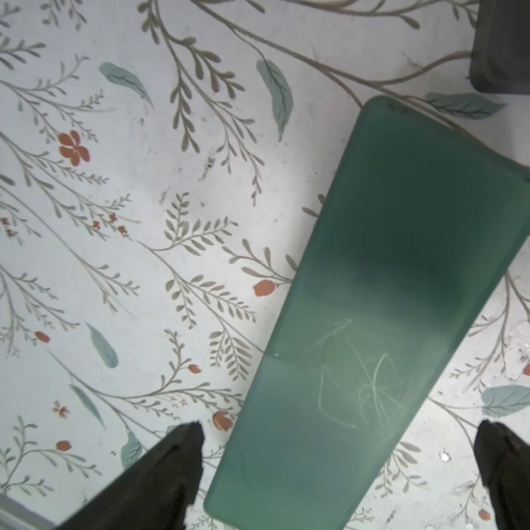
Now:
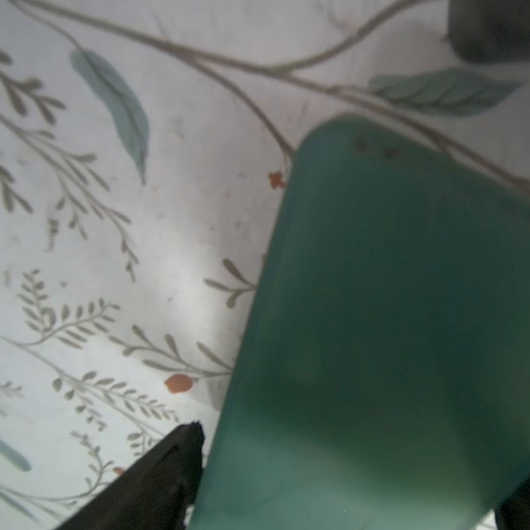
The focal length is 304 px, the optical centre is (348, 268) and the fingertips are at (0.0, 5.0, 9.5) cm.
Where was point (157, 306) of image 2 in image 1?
[265, 225]
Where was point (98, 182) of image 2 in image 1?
[250, 136]
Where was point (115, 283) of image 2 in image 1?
[240, 206]
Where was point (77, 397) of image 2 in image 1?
[181, 297]
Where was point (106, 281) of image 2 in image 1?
[234, 204]
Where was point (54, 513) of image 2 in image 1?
[121, 413]
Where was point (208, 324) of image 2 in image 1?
[297, 241]
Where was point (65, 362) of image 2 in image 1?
[182, 266]
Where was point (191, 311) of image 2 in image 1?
[288, 230]
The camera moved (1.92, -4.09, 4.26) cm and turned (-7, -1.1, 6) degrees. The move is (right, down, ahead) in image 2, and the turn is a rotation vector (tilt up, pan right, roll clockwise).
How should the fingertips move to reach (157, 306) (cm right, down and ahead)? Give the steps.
In image 1: (265, 225)
Lens distortion: small
Corrected for the turn = (265, 225) rotated by (7, 1.1, -6) degrees = (263, 196)
Shift in y = 196 - 306 = -110 px
Pixels from centre = 196 - 268 = -72 px
Depth = (focal length × move down - pixels from centre × move ahead) / shift = (304 × (-4.09) - (-72) × 4.26) / (-110) = (-1243.36 - (-306.72)) / (-110) = -936.64 / (-110) = 8.5 cm
Right of the camera = (x - centre x) × depth / focal length = (157 - 348) × 8.5 / 304 = -5.3 cm
Down from the camera = (y - centre y) × depth / focal length = (306 - 268) × 8.5 / 304 = 1.1 cm
Offset = (right, down, depth) - fingertips = (-5.3, 1.1, 8.5) - (0.0, 5.0, 9.5) = (-5.3, -3.9, -1.0) cm
Between the fingers? no
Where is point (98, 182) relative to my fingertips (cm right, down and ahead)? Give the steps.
In image 1: (250, 136)
Lens distortion: small
Corrected for the turn = (250, 136) rotated by (7, 1.1, -6) degrees = (235, 102)
Shift in x = 235 - 98 = 137 px
Pixels from centre = 235 - 348 = -113 px
Depth = (focal length × move right - pixels from centre × move ahead) / shift = (304 × 1.92 - (-113) × 4.26) / 137 = (583.68 - (-481.38)) / 137 = 1065.06 / 137 = 7.8 cm
Right of the camera = (x - centre x) × depth / focal length = (98 - 348) × 7.8 / 304 = -6.4 cm
Down from the camera = (y - centre y) × depth / focal length = (182 - 268) × 7.8 / 304 = -2.2 cm
Offset = (right, down, depth) - fingertips = (-6.4, -2.2, 7.8) - (0.0, 5.0, 9.5) = (-6.4, -7.2, -1.7) cm
Between the fingers? no
